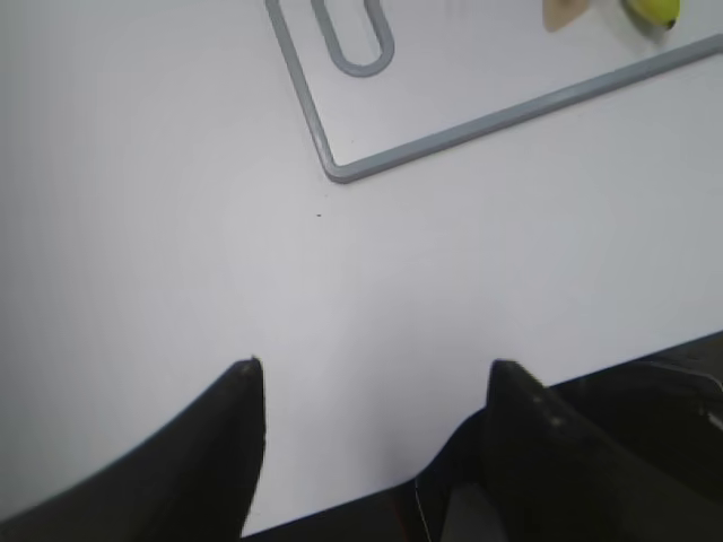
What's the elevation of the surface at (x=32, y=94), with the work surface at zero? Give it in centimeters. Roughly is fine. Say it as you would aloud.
zero centimetres
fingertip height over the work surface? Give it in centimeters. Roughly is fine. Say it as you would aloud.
twenty centimetres
